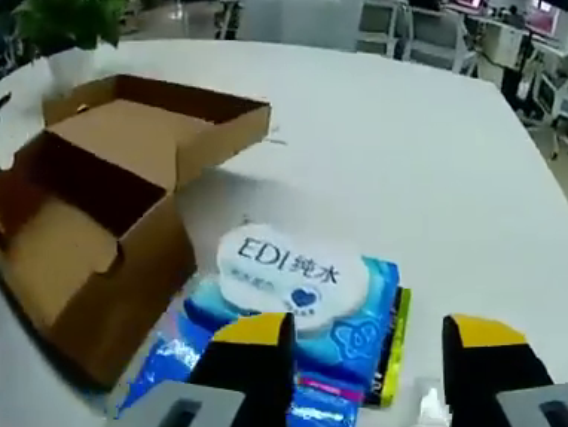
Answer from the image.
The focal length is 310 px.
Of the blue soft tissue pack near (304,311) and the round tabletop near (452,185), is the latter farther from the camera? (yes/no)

yes

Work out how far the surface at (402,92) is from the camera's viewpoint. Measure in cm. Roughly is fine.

63 cm

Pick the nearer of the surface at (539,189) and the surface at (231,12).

the surface at (539,189)

